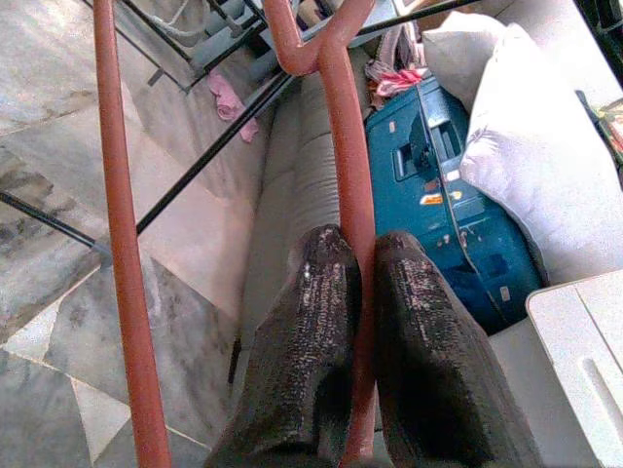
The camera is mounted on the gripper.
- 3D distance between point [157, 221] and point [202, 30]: 72.2 centimeters
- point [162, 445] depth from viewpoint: 11.2 centimeters
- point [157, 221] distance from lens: 96.1 centimeters
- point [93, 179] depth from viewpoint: 87.9 centimeters
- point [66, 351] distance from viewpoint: 70.3 centimeters
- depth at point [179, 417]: 81.3 centimeters
